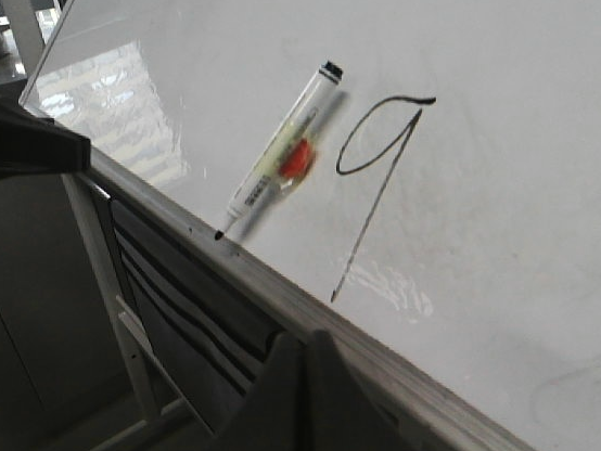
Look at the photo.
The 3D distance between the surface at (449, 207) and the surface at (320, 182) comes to 0.09m.
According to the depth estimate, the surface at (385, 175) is 0.30m from the camera.
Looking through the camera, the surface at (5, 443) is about 1.23m away.
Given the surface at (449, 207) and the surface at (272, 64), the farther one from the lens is the surface at (272, 64).
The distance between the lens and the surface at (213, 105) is 0.45m.
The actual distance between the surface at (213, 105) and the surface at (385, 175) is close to 0.20m.
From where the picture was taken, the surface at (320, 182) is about 0.34m away.
